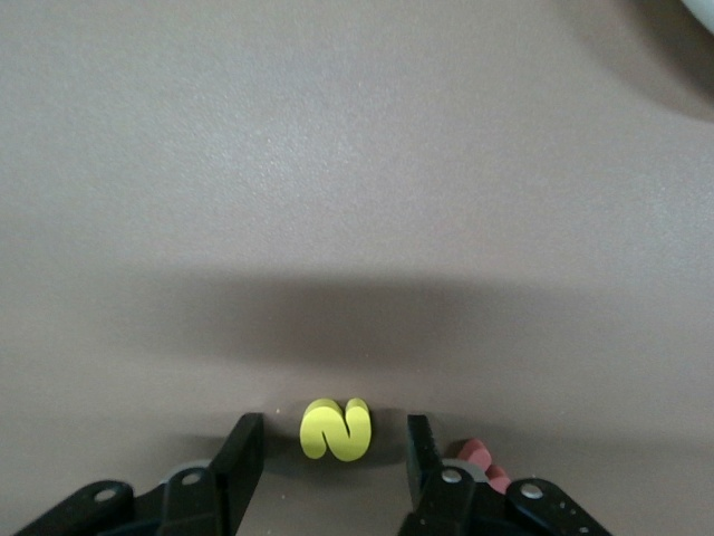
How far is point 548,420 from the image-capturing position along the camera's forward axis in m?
0.162

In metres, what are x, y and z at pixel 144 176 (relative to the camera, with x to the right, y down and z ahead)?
(-0.072, -0.032, 0.144)

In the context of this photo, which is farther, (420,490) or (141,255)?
(141,255)

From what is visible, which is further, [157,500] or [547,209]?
[547,209]

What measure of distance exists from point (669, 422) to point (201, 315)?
0.594 ft

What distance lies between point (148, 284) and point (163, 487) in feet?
0.213

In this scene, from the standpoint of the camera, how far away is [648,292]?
0.525 ft

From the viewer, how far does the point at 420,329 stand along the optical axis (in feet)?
0.510

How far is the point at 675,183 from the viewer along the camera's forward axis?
15.7 cm

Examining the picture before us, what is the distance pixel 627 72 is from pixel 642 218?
52 mm

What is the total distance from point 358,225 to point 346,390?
2.33 inches

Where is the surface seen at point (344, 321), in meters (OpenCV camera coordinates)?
(-0.006, 0.017, 0.153)

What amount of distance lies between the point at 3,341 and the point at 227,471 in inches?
3.67

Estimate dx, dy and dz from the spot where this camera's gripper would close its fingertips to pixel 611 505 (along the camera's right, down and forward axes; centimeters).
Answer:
(10.9, 2.9, 0.4)

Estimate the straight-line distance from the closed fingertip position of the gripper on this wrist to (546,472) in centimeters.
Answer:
8.3

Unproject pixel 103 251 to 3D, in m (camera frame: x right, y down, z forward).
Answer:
(-0.087, -0.007, 0.145)

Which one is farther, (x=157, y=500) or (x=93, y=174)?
(x=93, y=174)

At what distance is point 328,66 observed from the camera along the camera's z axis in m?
0.144

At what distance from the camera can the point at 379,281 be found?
153 millimetres

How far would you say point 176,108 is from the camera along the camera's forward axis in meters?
0.142

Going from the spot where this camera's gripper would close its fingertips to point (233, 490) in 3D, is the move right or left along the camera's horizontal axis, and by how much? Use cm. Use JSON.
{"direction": "left", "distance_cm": 2.7}

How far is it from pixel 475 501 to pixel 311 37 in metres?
0.148

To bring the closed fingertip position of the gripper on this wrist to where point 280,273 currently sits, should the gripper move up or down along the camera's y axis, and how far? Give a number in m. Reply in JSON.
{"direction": "up", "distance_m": 0.062}

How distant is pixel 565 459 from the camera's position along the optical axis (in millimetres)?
165

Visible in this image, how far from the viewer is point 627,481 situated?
167 millimetres
